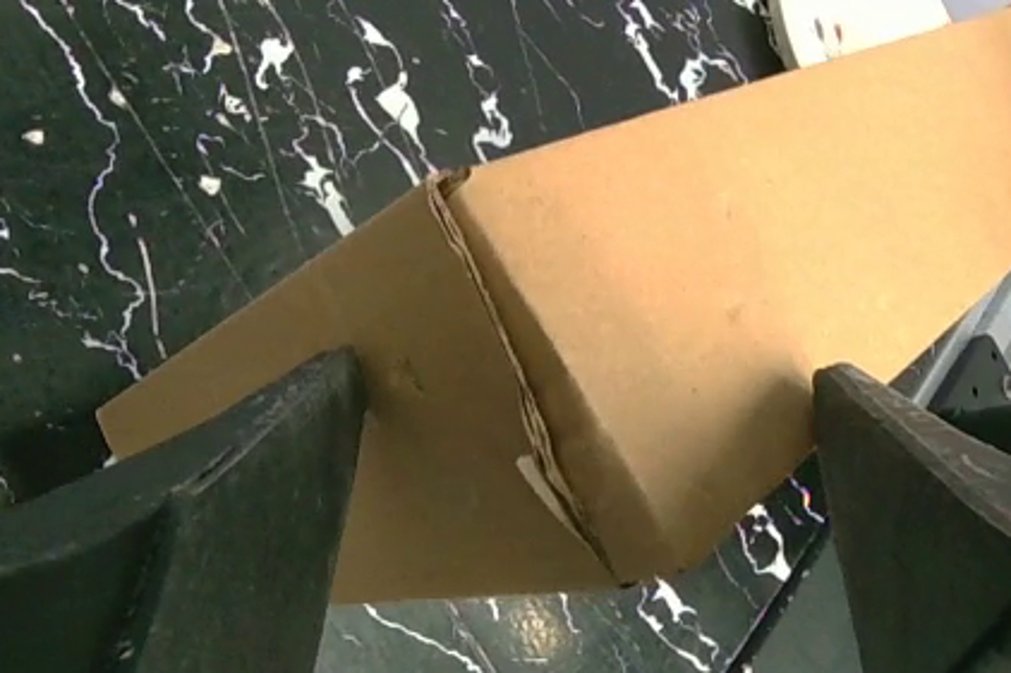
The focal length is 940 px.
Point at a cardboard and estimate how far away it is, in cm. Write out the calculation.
Pixel: (592, 319)
Endpoints: (568, 143), (692, 561)
Size in the image = √((692 - 568)² + (561 - 143)²) = 436 px
Physical size ≈ 6.1 cm
Distance = focal length × physical size / size in the image = 940 × 6.1 / 436 = 13.2 cm
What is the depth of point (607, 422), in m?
0.121
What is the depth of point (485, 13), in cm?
38.5
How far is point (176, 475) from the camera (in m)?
0.091
